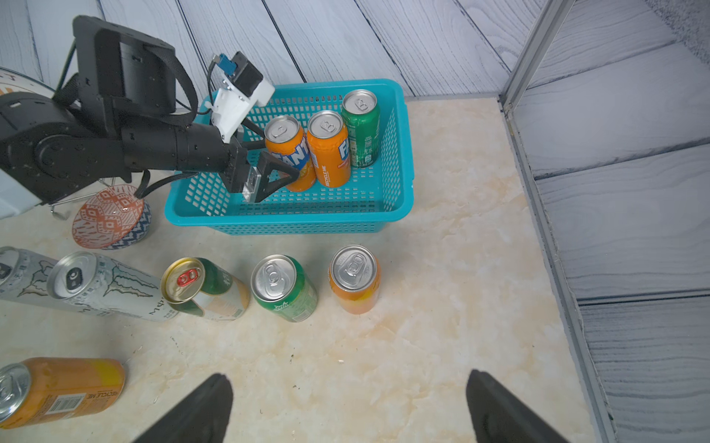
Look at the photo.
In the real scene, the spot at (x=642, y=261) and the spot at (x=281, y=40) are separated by 64.9 cm, point to point.
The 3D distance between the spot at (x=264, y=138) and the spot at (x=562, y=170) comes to 49.6 cm.
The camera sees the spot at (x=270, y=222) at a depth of 33.2 cm.
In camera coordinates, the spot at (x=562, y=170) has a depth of 42.4 cm.
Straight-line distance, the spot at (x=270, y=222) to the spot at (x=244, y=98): 14.2 cm.
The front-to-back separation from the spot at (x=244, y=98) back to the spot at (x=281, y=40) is 18.6 cm.
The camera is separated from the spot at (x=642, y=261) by 31.1 cm.
